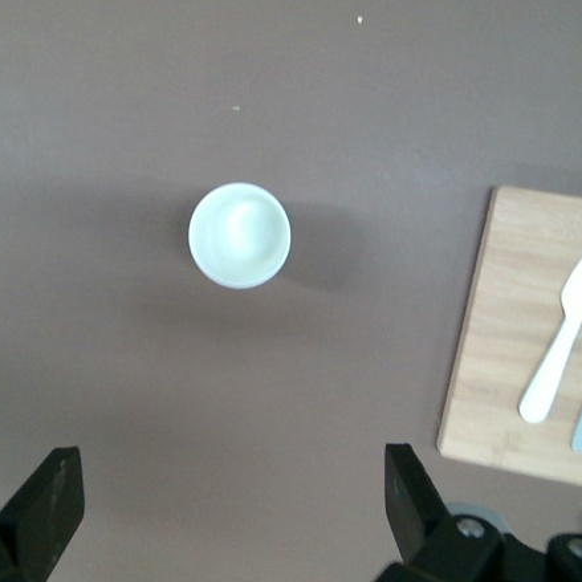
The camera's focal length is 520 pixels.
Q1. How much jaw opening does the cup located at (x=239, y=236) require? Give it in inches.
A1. 3 inches

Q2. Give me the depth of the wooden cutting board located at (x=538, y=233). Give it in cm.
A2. 42 centimetres

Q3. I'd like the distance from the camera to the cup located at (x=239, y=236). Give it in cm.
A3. 42 centimetres

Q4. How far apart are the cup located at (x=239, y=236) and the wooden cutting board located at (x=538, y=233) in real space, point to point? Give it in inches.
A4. 10 inches

